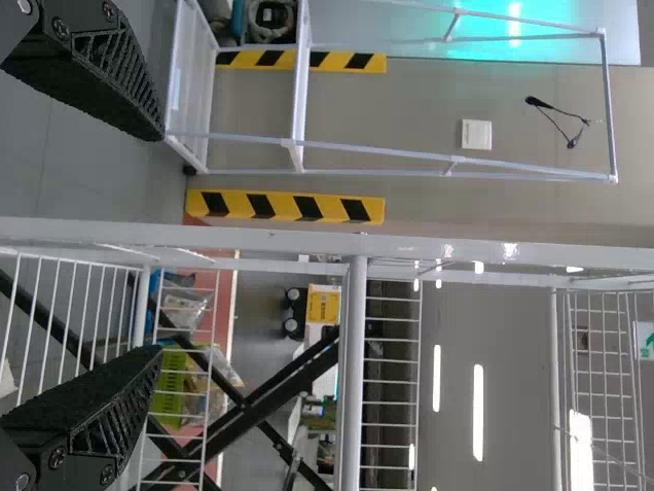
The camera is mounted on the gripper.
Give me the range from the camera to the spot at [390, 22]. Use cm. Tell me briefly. Looking through the camera, the spot at [390, 22] is about 173.1 cm away.
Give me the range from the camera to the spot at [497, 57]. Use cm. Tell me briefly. Looking through the camera, the spot at [497, 57] is about 168.5 cm away.
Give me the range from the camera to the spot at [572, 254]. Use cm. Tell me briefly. Looking through the camera, the spot at [572, 254] is about 29.6 cm away.
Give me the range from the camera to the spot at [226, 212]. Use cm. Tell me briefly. Looking through the camera, the spot at [226, 212] is about 162.2 cm away.
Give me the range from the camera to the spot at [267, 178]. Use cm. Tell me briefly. Looking through the camera, the spot at [267, 178] is about 162.7 cm away.
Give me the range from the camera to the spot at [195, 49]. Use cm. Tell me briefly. Looking through the camera, the spot at [195, 49] is about 156.3 cm away.
